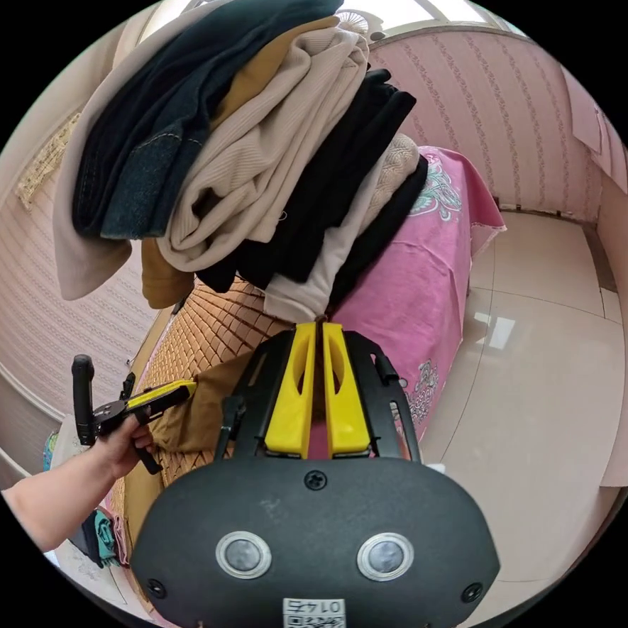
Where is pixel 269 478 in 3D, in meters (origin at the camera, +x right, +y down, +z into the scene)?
(-0.012, 0.044, 0.041)

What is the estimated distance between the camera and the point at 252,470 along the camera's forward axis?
1.69 inches

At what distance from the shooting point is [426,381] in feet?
0.573

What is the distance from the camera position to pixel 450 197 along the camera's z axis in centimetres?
24.4

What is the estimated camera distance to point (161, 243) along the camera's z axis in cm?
10.1

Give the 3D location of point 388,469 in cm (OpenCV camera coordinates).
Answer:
(2.1, 4.3, 4.2)

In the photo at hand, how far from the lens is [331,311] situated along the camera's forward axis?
213 mm

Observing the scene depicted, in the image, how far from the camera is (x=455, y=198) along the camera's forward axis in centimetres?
25.0

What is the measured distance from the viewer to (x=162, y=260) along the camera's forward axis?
12.1 centimetres

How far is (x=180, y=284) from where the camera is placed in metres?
0.147

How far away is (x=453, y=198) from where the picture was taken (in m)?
0.248
